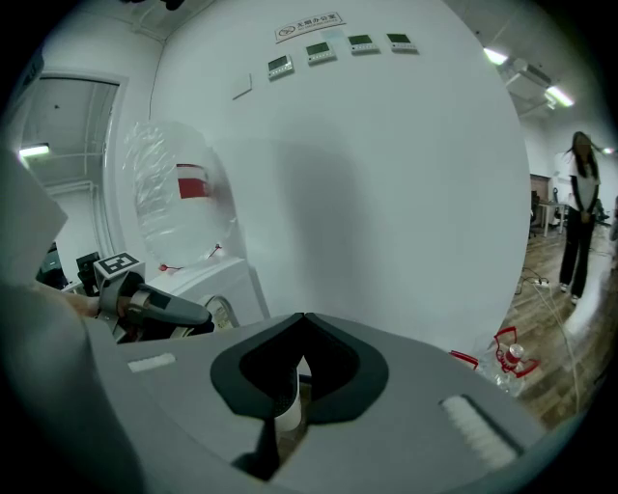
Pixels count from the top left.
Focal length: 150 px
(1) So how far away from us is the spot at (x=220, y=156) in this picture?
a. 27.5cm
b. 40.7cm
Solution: b
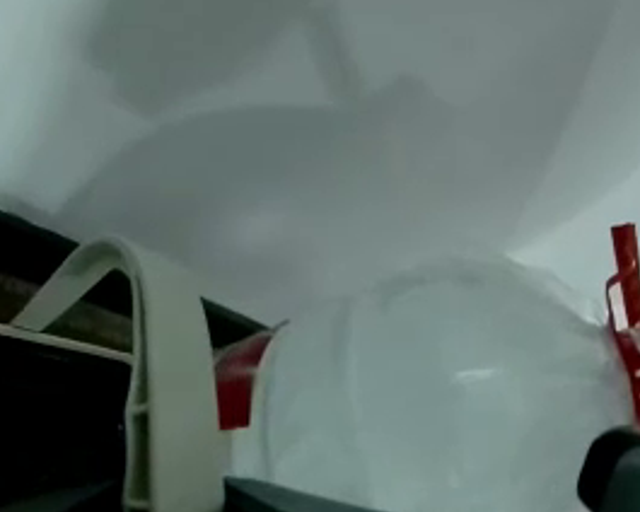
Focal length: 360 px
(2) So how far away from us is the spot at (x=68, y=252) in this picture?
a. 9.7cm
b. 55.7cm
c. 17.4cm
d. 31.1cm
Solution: d
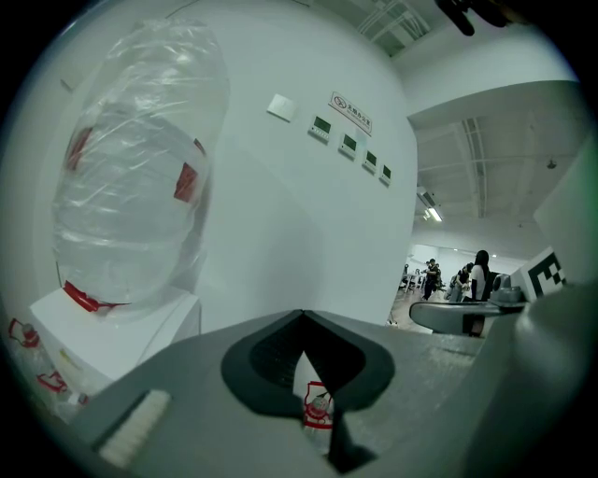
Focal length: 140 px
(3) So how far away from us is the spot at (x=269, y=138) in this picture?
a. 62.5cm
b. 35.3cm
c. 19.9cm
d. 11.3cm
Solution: b
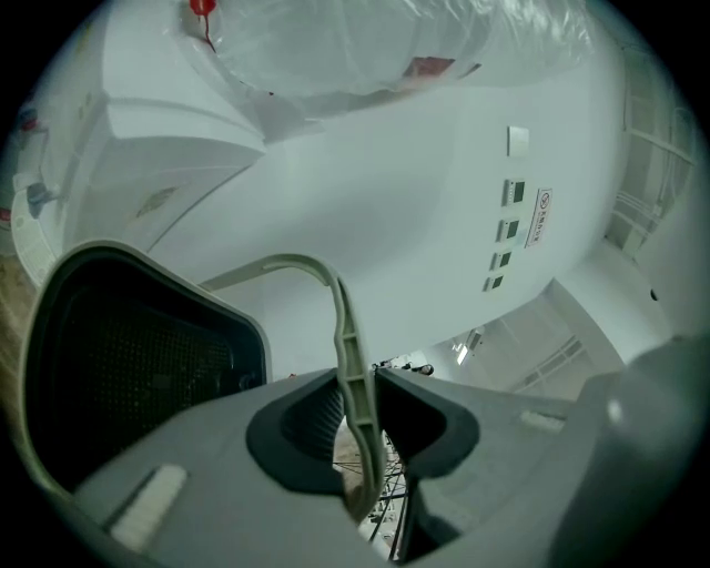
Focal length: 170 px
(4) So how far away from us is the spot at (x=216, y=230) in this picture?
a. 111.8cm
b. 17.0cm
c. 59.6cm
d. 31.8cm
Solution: d
